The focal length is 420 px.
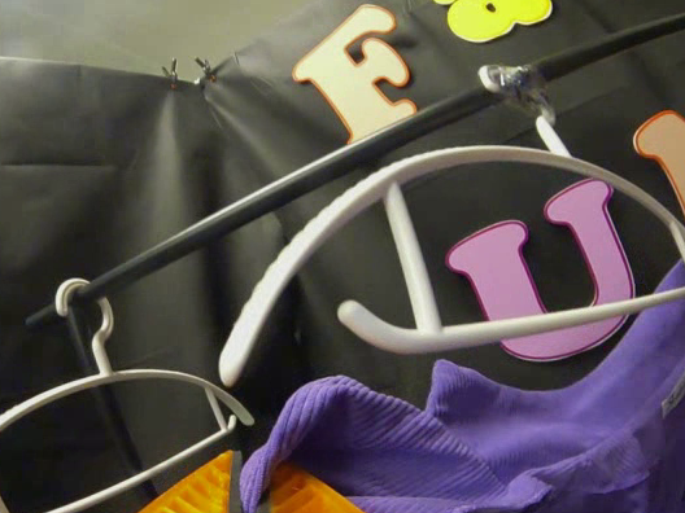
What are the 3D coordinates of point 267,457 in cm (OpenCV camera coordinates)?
(-2.0, 7.3, 11.6)

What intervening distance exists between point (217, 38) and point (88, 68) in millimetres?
1032

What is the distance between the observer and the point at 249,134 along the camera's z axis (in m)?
0.936

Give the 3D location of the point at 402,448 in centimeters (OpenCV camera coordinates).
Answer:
(2.6, 8.0, 13.9)

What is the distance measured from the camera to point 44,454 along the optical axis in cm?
34.7

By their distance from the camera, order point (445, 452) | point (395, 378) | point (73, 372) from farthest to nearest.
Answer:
point (395, 378) > point (73, 372) > point (445, 452)

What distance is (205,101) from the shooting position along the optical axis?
1000mm

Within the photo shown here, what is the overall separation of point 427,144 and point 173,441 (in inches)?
26.75

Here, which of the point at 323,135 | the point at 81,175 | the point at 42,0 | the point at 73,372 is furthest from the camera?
the point at 42,0

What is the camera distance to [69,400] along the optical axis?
1.331 feet

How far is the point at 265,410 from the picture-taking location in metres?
0.597

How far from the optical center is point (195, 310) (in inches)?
24.66

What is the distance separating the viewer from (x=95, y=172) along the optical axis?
24.18 inches

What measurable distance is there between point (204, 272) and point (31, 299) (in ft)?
0.984

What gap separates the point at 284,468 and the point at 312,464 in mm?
16

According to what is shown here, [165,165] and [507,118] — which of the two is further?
[165,165]

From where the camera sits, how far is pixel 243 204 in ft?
0.836

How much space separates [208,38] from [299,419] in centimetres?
187.9

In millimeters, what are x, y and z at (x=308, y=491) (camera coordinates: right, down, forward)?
(-6, 81, 108)

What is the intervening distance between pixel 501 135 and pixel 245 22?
4.621 feet

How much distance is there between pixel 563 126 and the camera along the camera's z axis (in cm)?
58.6

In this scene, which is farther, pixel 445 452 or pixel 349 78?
pixel 349 78

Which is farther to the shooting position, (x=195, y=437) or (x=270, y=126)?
(x=270, y=126)
